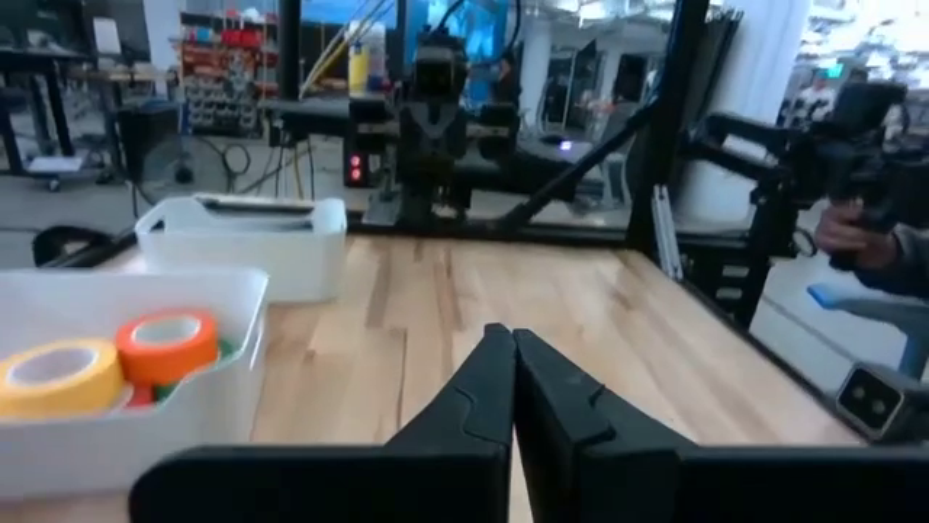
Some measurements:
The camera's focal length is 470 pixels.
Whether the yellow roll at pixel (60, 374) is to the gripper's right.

No.

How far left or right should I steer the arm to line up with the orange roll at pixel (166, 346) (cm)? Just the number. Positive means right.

-21.2

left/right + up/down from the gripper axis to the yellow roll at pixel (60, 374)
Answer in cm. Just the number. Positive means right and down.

(-25.7, 10.2)

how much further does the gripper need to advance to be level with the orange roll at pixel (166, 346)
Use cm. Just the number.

17.5

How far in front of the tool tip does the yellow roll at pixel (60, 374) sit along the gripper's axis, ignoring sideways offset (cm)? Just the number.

14.4

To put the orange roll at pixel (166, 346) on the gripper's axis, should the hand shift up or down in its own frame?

down

